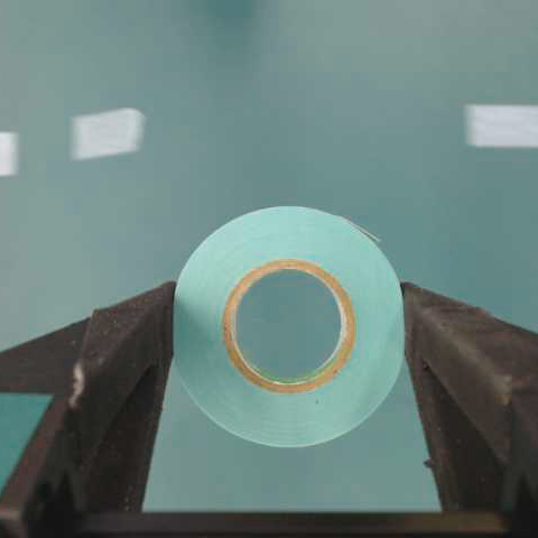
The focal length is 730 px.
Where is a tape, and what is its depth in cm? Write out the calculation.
Position in the image: (307, 409)
Opposite edges: (288, 207), (288, 446)
Apparent span = 446 - 207 = 239 px
True span ~ 5.3 cm
Depth = focal length * true span / apparent span = 730 * 5.3 / 239 = 16.2 cm
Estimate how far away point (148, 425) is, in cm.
13.2
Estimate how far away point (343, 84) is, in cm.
31.0
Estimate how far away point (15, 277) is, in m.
0.301
